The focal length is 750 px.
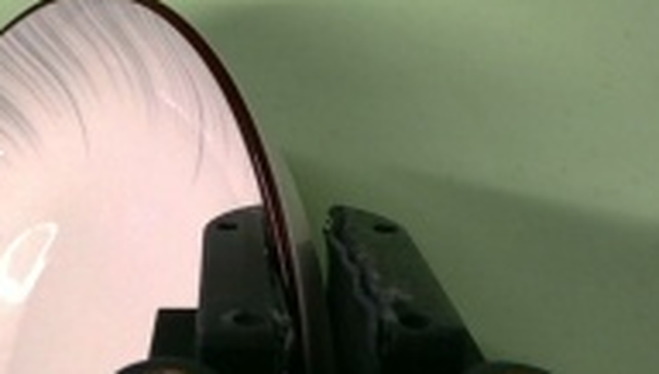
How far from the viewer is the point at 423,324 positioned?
75mm

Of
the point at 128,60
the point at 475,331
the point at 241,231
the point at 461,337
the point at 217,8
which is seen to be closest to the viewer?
the point at 461,337

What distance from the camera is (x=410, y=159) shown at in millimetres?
138

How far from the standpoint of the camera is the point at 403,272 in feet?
0.279

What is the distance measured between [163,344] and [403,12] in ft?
0.293

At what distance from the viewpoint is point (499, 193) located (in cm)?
12.7

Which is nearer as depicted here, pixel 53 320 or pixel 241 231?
pixel 241 231

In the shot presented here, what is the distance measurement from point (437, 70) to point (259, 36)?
4.8 cm

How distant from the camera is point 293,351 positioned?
80mm

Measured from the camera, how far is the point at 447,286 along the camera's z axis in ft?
0.420

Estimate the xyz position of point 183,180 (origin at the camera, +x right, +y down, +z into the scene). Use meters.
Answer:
(-0.031, -0.001, 0.157)

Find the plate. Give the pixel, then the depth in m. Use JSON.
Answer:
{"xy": [12, 279], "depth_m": 0.194}

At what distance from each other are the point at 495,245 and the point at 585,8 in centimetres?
4.0

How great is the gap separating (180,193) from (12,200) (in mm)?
63

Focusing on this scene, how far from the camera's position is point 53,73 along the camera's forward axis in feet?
0.567

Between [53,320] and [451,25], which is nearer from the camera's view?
[451,25]

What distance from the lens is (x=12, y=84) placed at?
0.178 meters

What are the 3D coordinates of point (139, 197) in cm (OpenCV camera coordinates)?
(-4.4, 0.2, 16.8)
